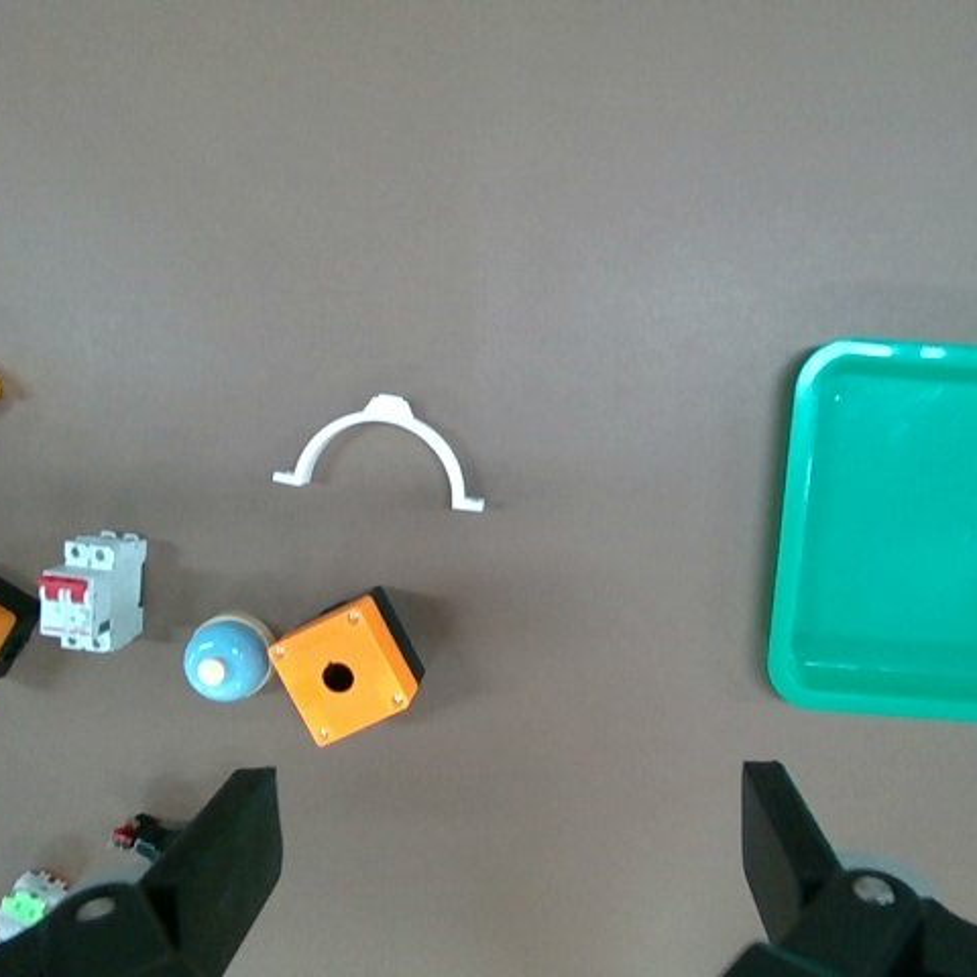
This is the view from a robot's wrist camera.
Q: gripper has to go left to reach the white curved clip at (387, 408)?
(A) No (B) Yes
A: B
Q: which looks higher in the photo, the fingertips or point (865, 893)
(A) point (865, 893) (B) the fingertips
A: B
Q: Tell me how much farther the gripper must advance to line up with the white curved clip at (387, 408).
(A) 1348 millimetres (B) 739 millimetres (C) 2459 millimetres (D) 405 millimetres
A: D
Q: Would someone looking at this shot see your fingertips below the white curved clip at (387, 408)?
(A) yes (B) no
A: A
